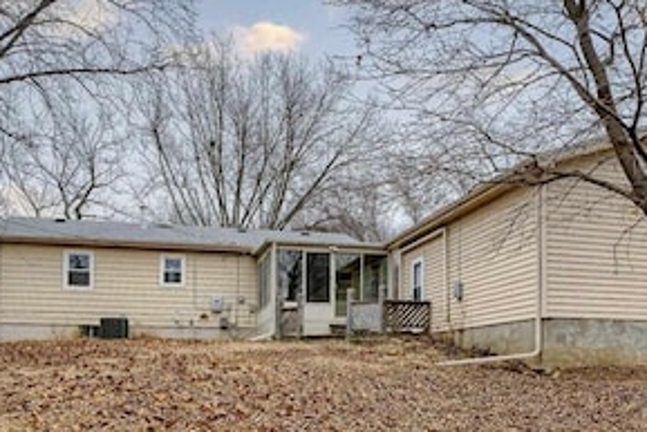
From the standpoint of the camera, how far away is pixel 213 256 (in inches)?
745

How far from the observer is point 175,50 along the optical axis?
1309 cm

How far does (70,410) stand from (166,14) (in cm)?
838

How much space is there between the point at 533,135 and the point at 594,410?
3281mm

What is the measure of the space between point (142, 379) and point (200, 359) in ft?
7.08

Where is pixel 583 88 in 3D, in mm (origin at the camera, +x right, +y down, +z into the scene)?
(2797, -1335, 7534)

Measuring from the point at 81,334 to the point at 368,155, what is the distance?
1107 cm

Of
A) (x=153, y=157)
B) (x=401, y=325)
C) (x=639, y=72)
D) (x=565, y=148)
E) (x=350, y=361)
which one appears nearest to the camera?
(x=639, y=72)

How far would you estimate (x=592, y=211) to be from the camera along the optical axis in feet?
39.6

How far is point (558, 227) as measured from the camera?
11.9 m

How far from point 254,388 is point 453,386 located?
287 cm

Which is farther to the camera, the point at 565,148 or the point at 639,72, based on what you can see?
the point at 565,148

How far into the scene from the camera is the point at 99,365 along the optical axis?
8640 millimetres

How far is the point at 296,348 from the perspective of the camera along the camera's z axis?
13.1 m

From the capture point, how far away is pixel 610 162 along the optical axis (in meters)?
12.3

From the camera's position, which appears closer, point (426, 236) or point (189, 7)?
point (189, 7)

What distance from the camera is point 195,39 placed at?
1285cm

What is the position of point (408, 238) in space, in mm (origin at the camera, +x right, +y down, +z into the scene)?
(2136, 615, 17140)

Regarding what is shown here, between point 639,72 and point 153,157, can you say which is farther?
point 153,157

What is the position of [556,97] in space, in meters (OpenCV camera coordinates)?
(2.67, -1.32, 8.03)

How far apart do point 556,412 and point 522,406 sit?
0.42 meters

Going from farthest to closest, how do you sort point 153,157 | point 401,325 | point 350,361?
point 153,157, point 401,325, point 350,361

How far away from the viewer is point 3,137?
1422 cm
